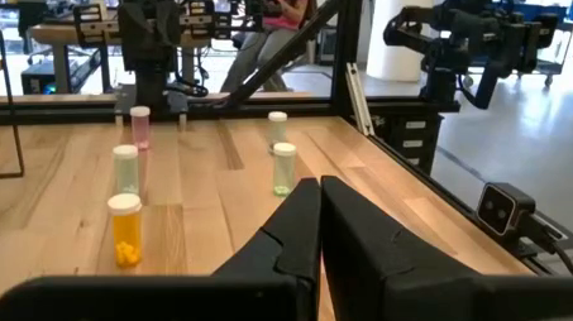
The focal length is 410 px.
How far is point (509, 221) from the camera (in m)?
0.416
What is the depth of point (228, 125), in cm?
73.6
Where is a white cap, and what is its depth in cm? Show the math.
Location: (125, 202)
Opposite edges: (108, 204), (141, 204)
Size in the image = 141 - 108 = 33 px
Real size: about 2.7 cm
Distance from the camera = focal length * real size / size in the image = 410 * 2.7 / 33 = 33.5 cm
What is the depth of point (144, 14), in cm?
53.9
